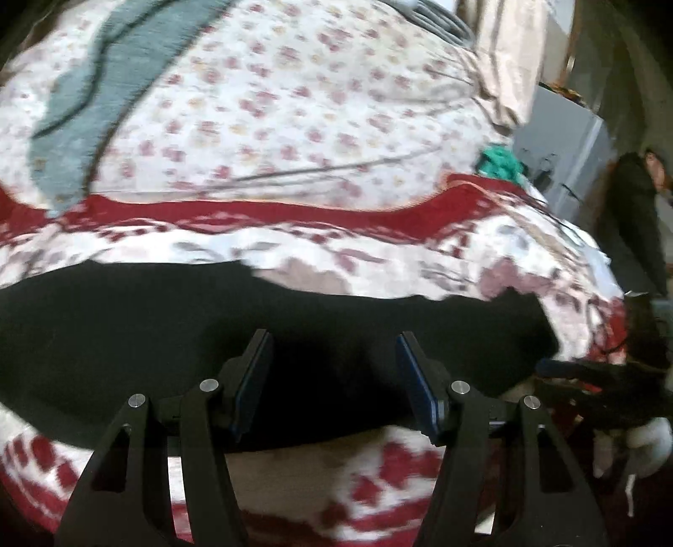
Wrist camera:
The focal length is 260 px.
sensor-to-point at (339,70) distance (centimetres): 41
camera range to the bed at pixel (295,126) (centimetres): 40
spatial distance the point at (446,231) to the point at (140,401) (centimetres): 50
